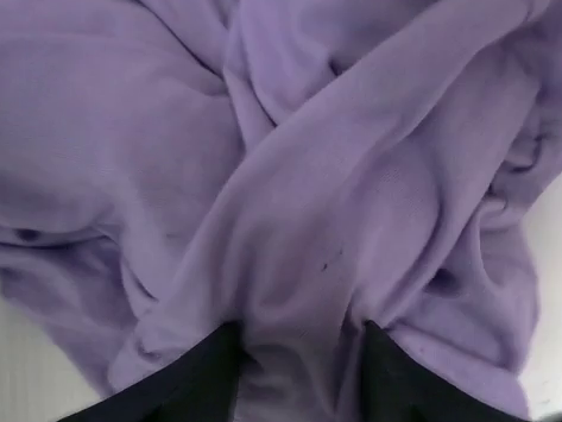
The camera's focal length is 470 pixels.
How far am I from the t-shirt at (326,184), measured at the fingertips, in centimetres? Reply in plain English. Distance is 4.8 cm.
